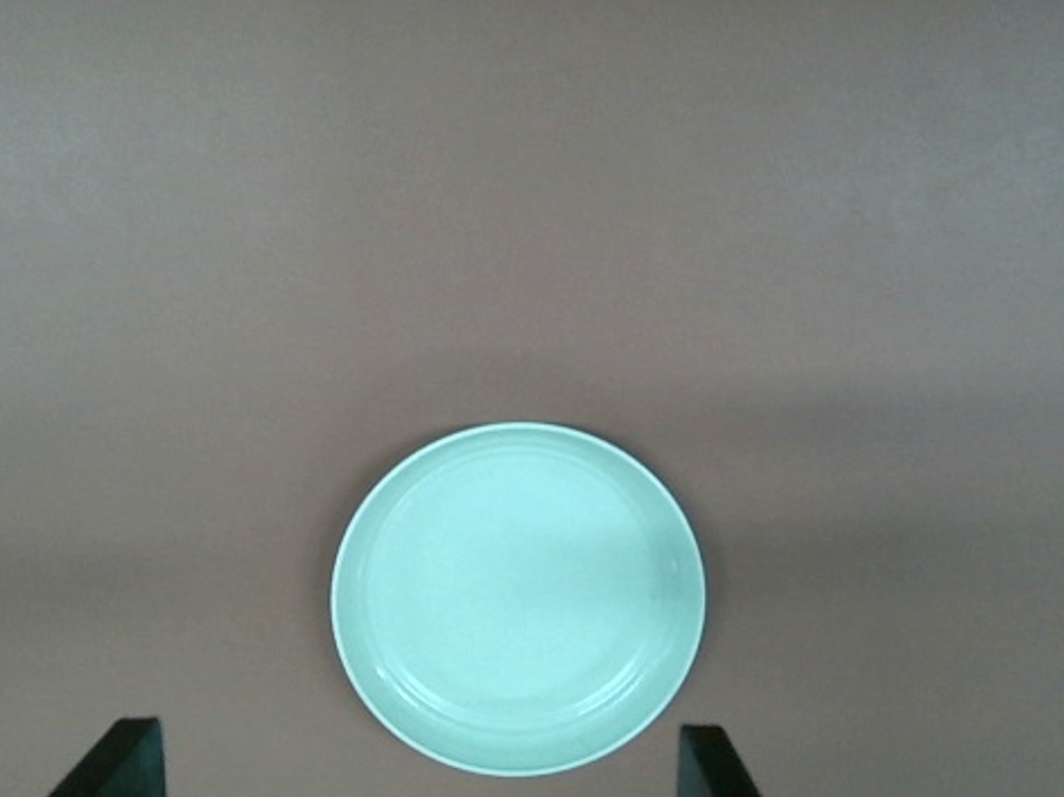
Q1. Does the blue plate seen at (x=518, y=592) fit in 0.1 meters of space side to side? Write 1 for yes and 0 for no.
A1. 0

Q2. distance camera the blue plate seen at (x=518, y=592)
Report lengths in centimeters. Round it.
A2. 48 centimeters

